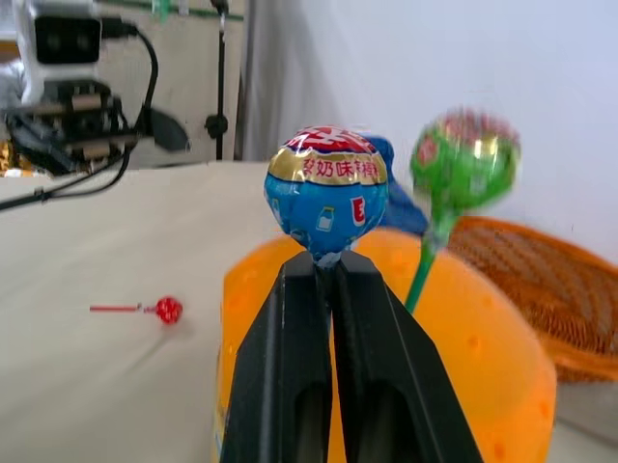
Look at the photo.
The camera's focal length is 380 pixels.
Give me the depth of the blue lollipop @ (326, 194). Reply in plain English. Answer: Depth: 84 millimetres.
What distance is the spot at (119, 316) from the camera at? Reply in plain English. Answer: 348 millimetres, roughly.
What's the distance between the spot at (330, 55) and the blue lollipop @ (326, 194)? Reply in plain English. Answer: Estimated: 838 millimetres.
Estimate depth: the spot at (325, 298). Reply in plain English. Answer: It's roughly 83 millimetres from the lens.
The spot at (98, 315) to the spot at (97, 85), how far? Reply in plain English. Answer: I get 211 millimetres.
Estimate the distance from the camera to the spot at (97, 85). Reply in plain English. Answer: 234 millimetres, roughly.
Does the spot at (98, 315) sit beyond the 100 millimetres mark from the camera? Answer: Yes.
